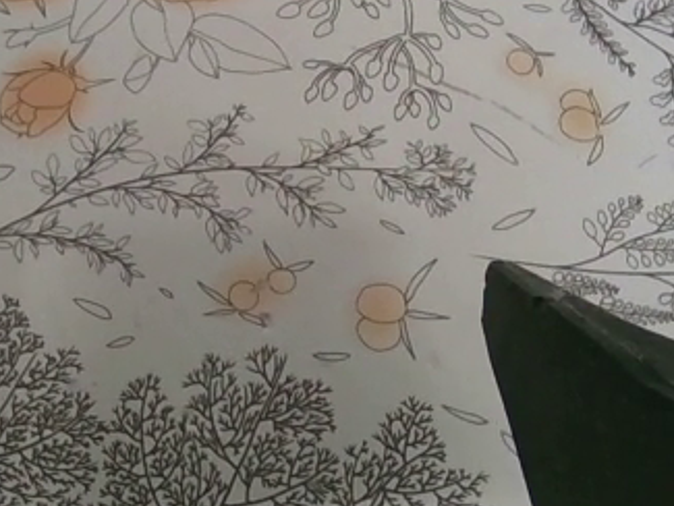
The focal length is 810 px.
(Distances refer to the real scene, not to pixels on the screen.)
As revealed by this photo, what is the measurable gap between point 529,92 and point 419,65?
27 mm

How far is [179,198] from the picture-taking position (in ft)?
0.60

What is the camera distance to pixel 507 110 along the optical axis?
20.0 centimetres

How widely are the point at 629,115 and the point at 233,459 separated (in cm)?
12.4

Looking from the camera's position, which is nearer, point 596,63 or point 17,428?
point 17,428

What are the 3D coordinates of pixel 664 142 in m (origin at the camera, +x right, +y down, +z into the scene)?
(0.078, -0.027, 0.204)

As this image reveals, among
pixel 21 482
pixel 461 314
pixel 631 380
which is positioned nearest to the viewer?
pixel 631 380

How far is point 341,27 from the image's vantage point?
0.20 meters

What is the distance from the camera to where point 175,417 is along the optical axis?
174mm

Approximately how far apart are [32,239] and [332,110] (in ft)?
0.25

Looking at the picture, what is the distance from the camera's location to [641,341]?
10.9cm

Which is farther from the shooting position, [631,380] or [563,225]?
[563,225]

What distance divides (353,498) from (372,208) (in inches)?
2.48

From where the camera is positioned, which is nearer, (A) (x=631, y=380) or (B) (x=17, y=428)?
(A) (x=631, y=380)

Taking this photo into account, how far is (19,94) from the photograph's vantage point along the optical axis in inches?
7.19

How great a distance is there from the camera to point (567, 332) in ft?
0.38

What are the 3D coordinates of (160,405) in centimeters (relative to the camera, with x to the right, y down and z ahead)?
(-3.8, 3.2, 17.4)

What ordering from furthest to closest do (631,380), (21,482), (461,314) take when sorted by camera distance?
(461,314)
(21,482)
(631,380)

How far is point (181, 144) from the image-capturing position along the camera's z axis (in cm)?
18.6

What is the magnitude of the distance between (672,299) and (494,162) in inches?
1.95

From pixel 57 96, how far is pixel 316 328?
8.1cm

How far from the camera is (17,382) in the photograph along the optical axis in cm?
17.0

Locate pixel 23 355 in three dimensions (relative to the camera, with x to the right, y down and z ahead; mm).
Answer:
(-68, 22, 171)
